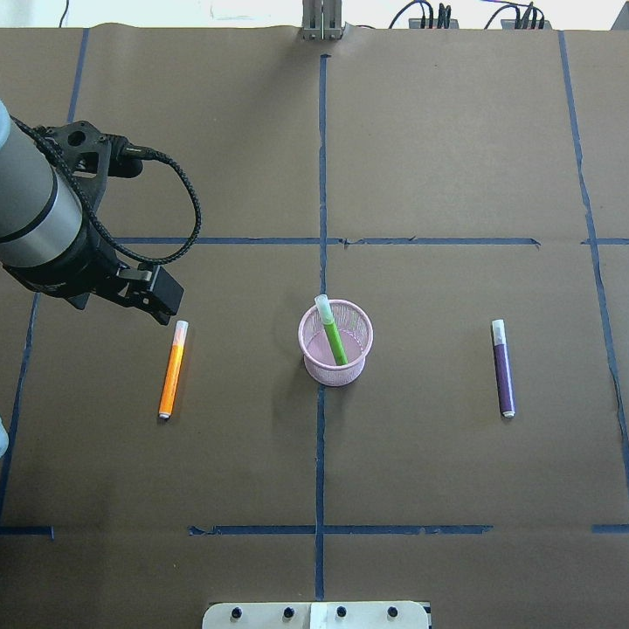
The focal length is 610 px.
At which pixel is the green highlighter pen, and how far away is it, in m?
(322, 304), 0.754 m
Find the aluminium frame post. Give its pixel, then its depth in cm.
(321, 19), 99.2 cm
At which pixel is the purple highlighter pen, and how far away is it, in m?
(504, 374), 0.817 m
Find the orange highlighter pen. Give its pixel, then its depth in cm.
(180, 333), 84.1 cm
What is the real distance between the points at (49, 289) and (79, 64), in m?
0.675
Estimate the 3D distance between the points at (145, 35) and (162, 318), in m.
0.655
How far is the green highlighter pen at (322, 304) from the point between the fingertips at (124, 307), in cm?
23.8
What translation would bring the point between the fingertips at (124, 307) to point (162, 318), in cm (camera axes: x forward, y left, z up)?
-2.5, -4.6, -1.1
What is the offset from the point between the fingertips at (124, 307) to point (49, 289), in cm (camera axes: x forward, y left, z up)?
-13.7, 1.3, 1.3
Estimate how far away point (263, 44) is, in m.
1.025
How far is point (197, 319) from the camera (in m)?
0.857
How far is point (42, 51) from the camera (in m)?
1.021
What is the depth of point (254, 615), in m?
0.708
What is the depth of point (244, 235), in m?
0.899
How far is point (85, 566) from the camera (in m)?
0.737
